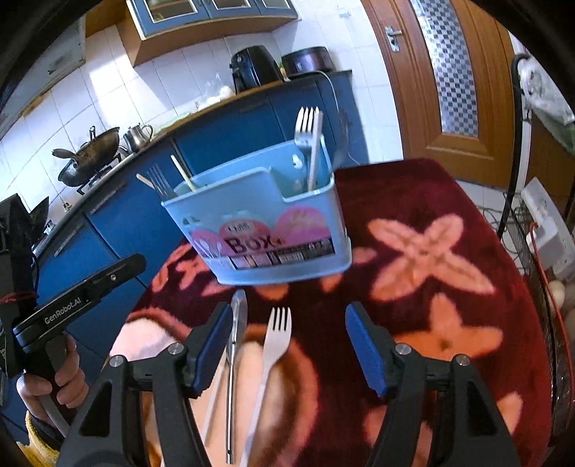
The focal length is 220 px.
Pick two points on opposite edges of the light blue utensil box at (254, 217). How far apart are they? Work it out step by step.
Physical size: about 15.8 cm
Edges: (239, 157), (271, 284)
Size in the image = sqrt((271 - 239)^2 + (284 - 157)^2) = 131 px
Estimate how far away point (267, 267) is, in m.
0.258
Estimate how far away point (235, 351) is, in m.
0.200
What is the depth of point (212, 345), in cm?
8.1
